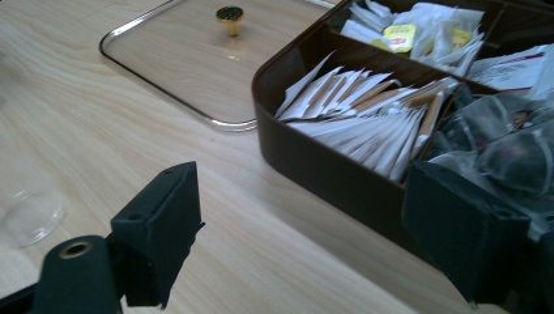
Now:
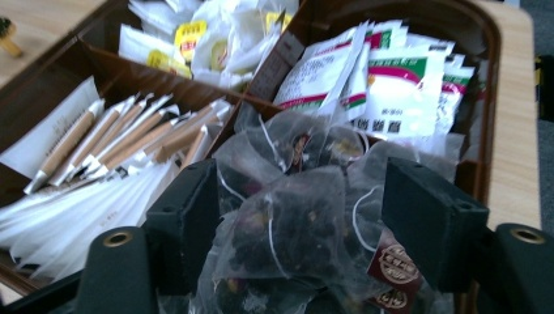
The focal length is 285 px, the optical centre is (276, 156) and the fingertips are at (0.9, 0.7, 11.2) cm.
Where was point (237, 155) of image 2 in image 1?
[477, 113]
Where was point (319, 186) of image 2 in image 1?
out of view
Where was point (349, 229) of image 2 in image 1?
out of view
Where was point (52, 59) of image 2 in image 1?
[308, 36]
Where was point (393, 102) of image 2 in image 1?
out of view
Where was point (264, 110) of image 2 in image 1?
[478, 90]
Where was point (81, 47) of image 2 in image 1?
[322, 31]
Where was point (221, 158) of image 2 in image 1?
[466, 113]
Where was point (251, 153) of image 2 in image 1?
[488, 115]
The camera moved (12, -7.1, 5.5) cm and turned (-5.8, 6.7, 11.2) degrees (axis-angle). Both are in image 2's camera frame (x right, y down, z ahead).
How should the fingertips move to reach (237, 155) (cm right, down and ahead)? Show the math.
Same point in image 1: (477, 113)
Lens distortion: small
With the camera's turn undone = (477, 113) rotated by (5.8, -6.7, -11.2) degrees = (421, 53)
Disparity in x = 421 - 237 = 184 px
Pixels from centre = 421 - 276 = 145 px
Depth = (focal length * move right - pixels from centre * move ahead) / disparity = (285 * 12 - 145 * 5.5) / 184 = (3420 - 797.5) / 184 = 2622.5 / 184 = 14.3 cm
Right of the camera = (x - centre x) * depth / focal length = (237 - 276) * 14.3 / 285 = -2.0 cm
Down from the camera = (y - centre y) * depth / focal length = (155 - 156) * 14.3 / 285 = -0.1 cm
Offset = (right, down, depth) - fingertips = (-2.0, -0.1, 14.3) - (0.9, 0.7, 11.2) = (-2.9, -0.8, 3.1) cm
Between the fingers? no
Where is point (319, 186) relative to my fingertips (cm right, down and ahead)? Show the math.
Same point in image 1: out of view, so can't triangulate
Depth by eye: about 11.9 cm
Right of the camera = (x - centre x) * depth / focal length = (319 - 276) * 11.9 / 285 = 1.8 cm
Down from the camera = (y - centre y) * depth / focal length = (186 - 156) * 11.9 / 285 = 1.3 cm
Offset = (right, down, depth) - fingertips = (1.8, 1.3, 11.9) - (0.9, 0.7, 11.2) = (0.9, 0.6, 0.7) cm
Between the fingers? yes
